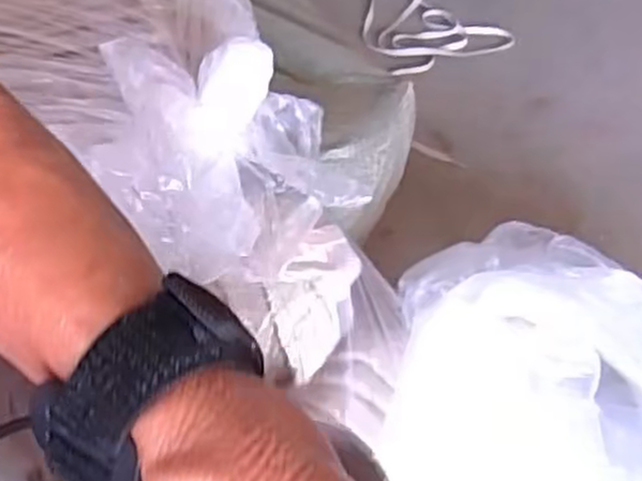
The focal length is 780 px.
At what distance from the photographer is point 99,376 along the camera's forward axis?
0.549 feet

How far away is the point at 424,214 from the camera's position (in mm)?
848

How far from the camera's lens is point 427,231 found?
84.1cm

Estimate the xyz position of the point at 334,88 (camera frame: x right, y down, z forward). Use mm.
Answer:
(7, -127, 678)

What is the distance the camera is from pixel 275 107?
51.2 centimetres

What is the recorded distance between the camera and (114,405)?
6.46 inches

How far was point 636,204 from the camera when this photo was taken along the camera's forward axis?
0.872m

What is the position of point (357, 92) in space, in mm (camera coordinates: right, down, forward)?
(26, -122, 674)

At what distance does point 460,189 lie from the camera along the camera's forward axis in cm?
86.7

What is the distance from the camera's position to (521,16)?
3.356 feet

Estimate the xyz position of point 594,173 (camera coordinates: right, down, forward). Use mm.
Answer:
(284, -69, 885)

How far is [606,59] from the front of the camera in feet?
3.213
